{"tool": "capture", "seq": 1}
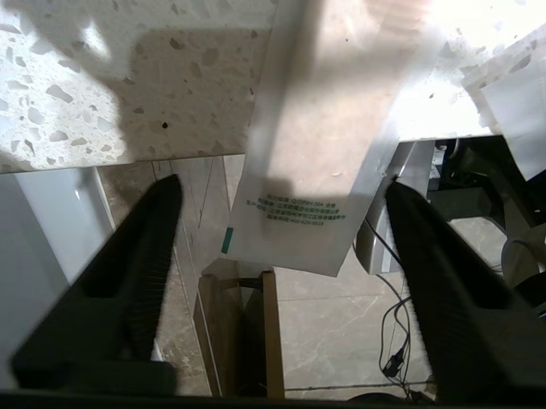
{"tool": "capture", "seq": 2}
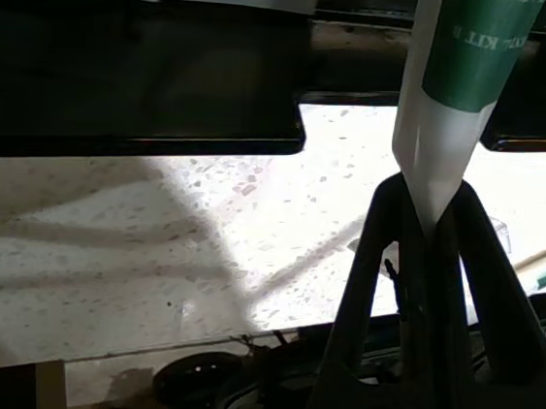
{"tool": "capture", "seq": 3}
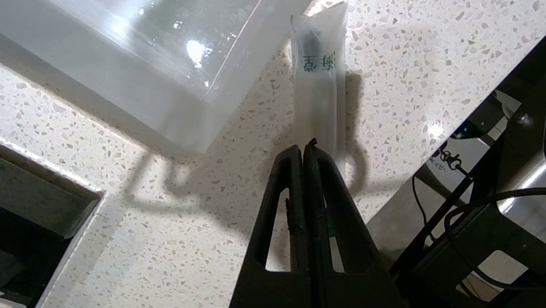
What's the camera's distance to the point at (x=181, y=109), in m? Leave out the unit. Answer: 0.246
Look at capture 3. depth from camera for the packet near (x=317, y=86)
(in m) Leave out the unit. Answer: 0.219
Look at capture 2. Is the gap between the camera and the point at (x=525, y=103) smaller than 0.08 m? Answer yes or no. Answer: no
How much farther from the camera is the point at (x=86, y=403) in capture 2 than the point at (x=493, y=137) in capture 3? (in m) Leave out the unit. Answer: 1.240
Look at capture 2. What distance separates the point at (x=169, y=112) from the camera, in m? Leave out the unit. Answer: 0.118
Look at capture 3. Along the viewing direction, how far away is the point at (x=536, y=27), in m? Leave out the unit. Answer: 0.229
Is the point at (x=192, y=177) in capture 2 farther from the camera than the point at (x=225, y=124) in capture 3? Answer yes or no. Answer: no
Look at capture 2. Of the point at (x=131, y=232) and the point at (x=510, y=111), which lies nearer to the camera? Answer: point at (x=510, y=111)
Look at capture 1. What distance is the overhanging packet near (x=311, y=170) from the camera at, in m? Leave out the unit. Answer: 0.102
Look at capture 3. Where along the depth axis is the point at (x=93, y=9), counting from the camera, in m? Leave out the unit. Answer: 0.224
